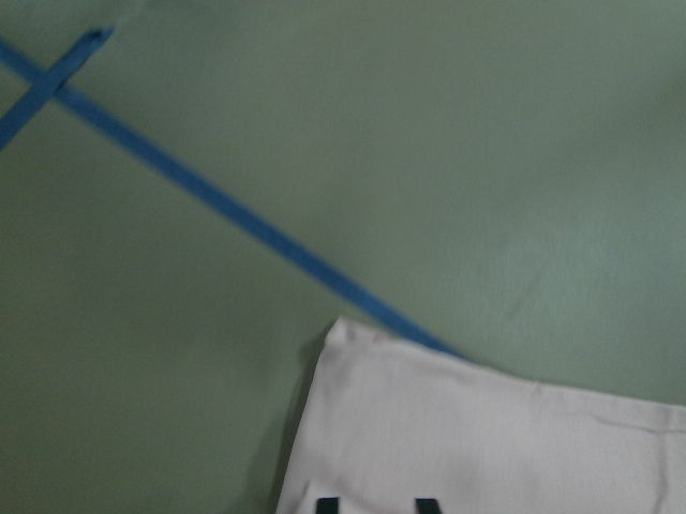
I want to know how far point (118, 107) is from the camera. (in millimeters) approx. 245 mm
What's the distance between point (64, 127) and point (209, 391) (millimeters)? approx. 143 mm
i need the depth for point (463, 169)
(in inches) approx. 11 in
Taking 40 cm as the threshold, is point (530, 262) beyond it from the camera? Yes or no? no
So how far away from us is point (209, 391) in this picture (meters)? approx. 0.23 m
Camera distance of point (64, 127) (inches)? approx. 9 in
